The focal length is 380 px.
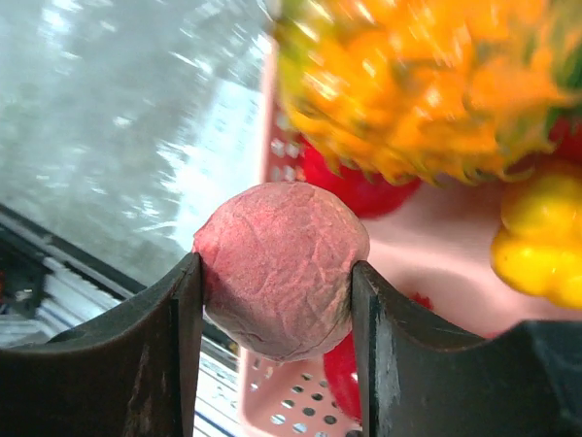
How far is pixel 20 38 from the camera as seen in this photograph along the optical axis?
0.391 meters

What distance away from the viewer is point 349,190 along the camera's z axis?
0.204 m

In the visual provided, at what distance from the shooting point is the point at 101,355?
0.061 metres

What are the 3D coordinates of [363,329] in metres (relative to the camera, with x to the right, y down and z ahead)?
(0.023, 0.035, 0.119)

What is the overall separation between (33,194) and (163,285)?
39.4cm

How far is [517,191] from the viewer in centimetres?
17.0

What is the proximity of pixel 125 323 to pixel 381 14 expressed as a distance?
98 mm

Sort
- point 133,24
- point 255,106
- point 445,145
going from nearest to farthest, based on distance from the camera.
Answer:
1. point 445,145
2. point 255,106
3. point 133,24

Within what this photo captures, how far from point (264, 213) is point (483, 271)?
0.554ft

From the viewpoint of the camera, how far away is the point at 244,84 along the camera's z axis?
294 millimetres

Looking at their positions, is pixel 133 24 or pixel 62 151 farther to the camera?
pixel 62 151

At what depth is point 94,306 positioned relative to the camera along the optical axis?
399 mm

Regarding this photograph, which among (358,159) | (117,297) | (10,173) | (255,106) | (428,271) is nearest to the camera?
(358,159)

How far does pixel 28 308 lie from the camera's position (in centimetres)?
43.3

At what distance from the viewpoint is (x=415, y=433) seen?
0.234 ft

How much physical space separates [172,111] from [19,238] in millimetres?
260

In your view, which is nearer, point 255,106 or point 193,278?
point 193,278

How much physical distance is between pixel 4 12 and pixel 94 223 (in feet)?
0.781

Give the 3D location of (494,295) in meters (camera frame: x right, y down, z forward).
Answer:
(0.129, 0.049, 0.237)

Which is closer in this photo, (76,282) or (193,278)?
(193,278)

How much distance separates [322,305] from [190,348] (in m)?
0.045

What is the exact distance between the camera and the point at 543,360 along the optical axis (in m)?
0.037

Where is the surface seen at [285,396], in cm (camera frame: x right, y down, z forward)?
(-0.4, 11.9, 25.3)
